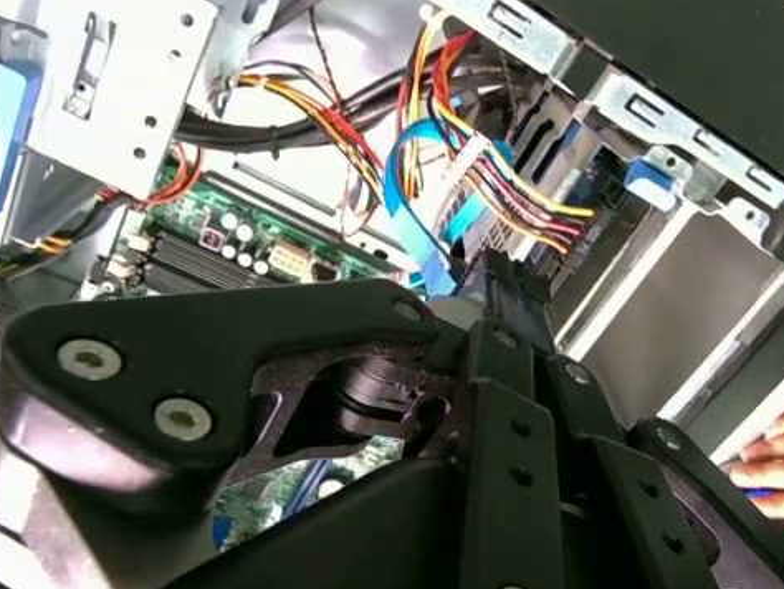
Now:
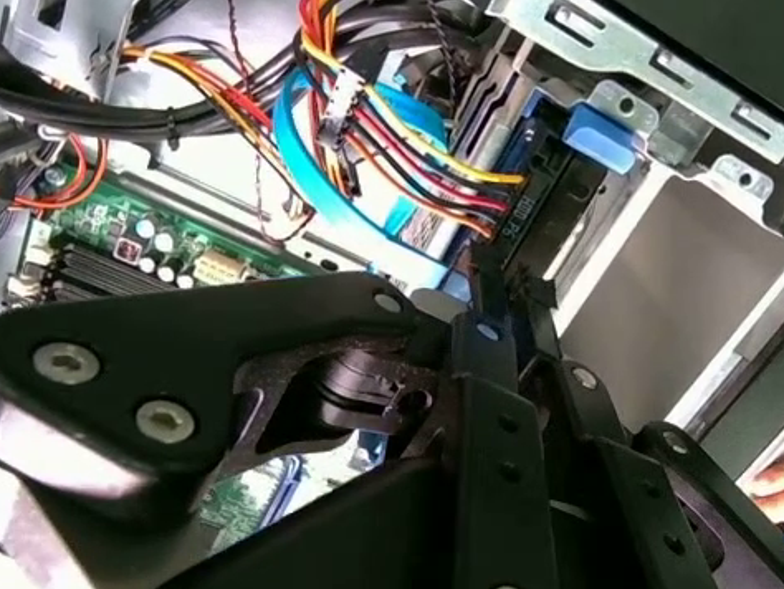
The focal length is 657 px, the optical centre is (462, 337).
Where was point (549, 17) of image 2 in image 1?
[627, 107]
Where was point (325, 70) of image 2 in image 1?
[455, 129]
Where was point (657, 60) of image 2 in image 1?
[697, 137]
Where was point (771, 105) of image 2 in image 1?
[773, 169]
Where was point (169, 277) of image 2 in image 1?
[247, 262]
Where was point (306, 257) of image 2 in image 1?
[362, 247]
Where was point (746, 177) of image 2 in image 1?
[751, 214]
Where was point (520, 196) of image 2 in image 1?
[591, 225]
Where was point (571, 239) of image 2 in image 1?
[620, 253]
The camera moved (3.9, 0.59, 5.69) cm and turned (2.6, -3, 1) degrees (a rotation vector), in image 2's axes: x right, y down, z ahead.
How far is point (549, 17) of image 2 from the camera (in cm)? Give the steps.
Same point in image 1: (627, 107)
Lens distortion: small
Corrected for the turn = (627, 107) rotated by (-2.6, 3, -1) degrees = (658, 134)
Parallax in y = 134 - 17 = 117 px
Pixels from centre = 134 - 337 = -203 px
Depth = (focal length · move down - pixels from centre · move ahead) / parallax = (657 · 0.59 - (-203) · 5.69) / 117 = (387.63 - (-1155.07)) / 117 = 1542.7 / 117 = 13.2 cm
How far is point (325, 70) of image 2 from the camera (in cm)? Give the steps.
Same point in image 1: (455, 129)
Lens distortion: small
Corrected for the turn = (455, 129) rotated by (-2.6, 3, -1) degrees = (486, 161)
Parallax in x = 486 - 325 = 161 px
Pixels from centre = 486 - 462 = 24 px
Depth = (focal length · move right - pixels from centre · move ahead) / parallax = (657 · 3.9 - 24 · 5.69) / 161 = (2562.3 - 136.56) / 161 = 2425.74 / 161 = 15.1 cm
